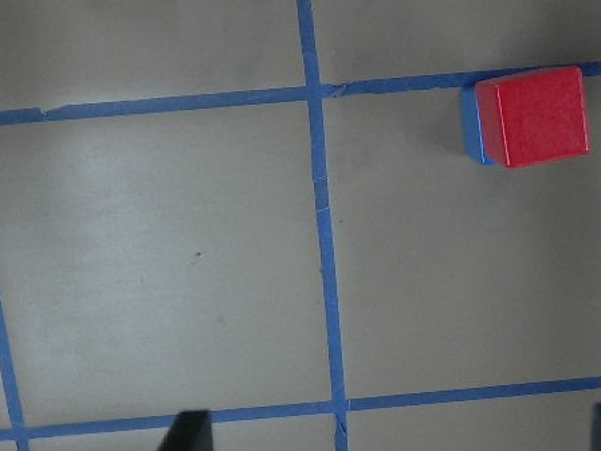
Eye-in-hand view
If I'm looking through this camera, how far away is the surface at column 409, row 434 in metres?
0.493
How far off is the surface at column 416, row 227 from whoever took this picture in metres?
0.454
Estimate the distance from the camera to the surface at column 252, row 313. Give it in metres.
0.475
